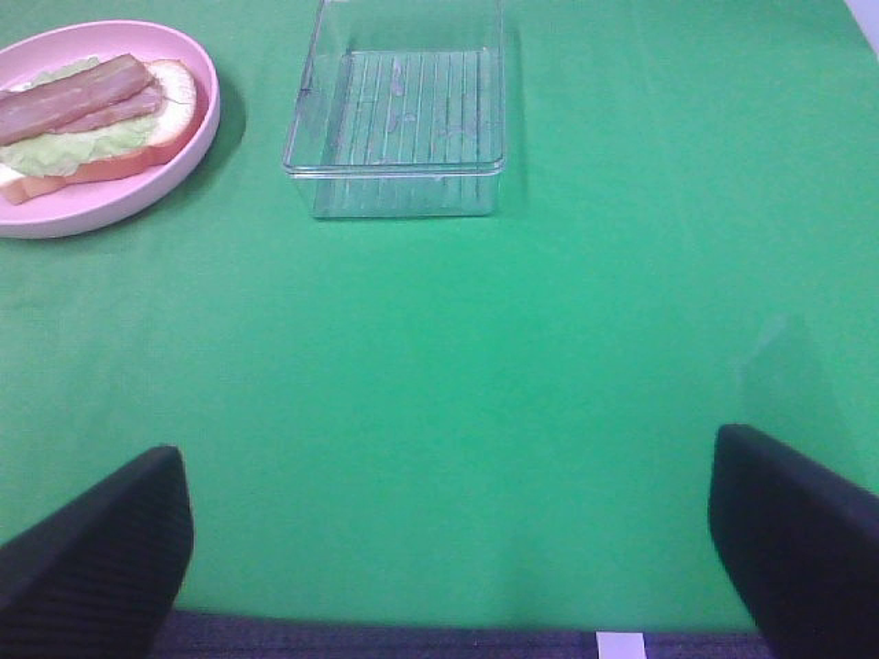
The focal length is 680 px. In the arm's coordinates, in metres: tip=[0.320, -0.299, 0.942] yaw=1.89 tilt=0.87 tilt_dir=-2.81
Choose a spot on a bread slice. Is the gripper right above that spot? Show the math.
Bread slice: at (179, 120)
Where the gripper would land: (435, 606)
Error right in the picture ≈ -0.172 m
Error up in the picture ≈ 0.309 m
Picture right, in the arm's axes = (cos(yaw), sin(yaw)) = (cos(1.89), sin(1.89)) = (-0.314, 0.949)
Picture up, in the arm's axes = (-sin(yaw), cos(yaw)) = (-0.949, -0.314)
Move = error right * picture right + error up * picture up = -0.172 * (-0.314, 0.949) + 0.309 * (-0.949, -0.314) = (-0.239, -0.260) m
New position = tip + move = (0.320, -0.299) + (-0.239, -0.260) = (0.081, -0.559) m
Length of the move = sqrt((-0.239)^2 + (-0.260)^2) = 0.353 m
Lined up (within 0.02 m)? 0.353 >= 0.02, so no
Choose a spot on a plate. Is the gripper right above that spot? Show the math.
Plate: at (84, 206)
Where the gripper would land: (435, 606)
Error right in the picture ≈ -0.229 m
Error up in the picture ≈ 0.248 m
Picture right, in the arm's axes = (cos(yaw), sin(yaw)) = (cos(1.89), sin(1.89)) = (-0.314, 0.949)
Picture up, in the arm's axes = (-sin(yaw), cos(yaw)) = (-0.949, -0.314)
Move = error right * picture right + error up * picture up = -0.229 * (-0.314, 0.949) + 0.248 * (-0.949, -0.314) = (-0.163, -0.295) m
New position = tip + move = (0.320, -0.299) + (-0.163, -0.295) = (0.157, -0.594) m
Length of the move = sqrt((-0.163)^2 + (-0.295)^2) = 0.337 m
Lined up (within 0.02 m)? 0.337 >= 0.02, so no
